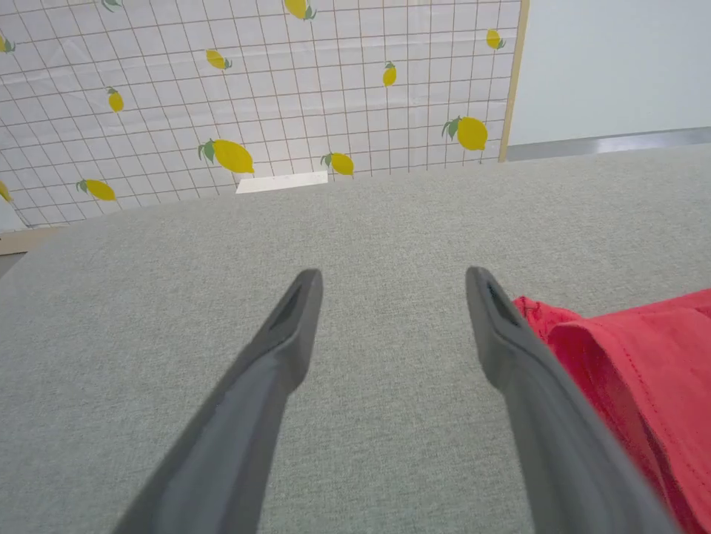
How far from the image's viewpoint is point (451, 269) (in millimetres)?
271

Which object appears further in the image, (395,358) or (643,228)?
(643,228)

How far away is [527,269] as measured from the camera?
26.3 centimetres

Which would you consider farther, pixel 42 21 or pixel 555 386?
pixel 42 21

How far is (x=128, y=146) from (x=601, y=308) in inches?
39.01

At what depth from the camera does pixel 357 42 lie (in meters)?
0.75

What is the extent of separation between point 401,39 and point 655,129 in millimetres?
992

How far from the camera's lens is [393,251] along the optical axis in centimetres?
29.4

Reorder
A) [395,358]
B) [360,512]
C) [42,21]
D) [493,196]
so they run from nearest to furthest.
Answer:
[360,512] → [395,358] → [493,196] → [42,21]

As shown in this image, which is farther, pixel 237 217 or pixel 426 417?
pixel 237 217

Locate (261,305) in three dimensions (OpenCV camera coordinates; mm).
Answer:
(-67, 27, 264)

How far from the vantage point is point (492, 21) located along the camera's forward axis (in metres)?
0.74

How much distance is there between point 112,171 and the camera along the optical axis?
0.90m

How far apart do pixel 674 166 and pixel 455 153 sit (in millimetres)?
596

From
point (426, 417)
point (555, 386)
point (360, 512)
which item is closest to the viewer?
point (555, 386)

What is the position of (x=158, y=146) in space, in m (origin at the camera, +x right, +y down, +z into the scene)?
(-0.464, -0.286, 0.866)

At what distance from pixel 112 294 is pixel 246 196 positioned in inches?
6.82

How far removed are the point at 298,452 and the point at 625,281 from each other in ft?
0.80

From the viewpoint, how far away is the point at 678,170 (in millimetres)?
371

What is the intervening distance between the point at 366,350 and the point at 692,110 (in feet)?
5.00

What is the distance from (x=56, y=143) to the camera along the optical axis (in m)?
0.84

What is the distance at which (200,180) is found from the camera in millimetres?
933

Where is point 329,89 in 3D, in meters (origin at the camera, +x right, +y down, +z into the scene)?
(-0.058, -0.405, 0.811)
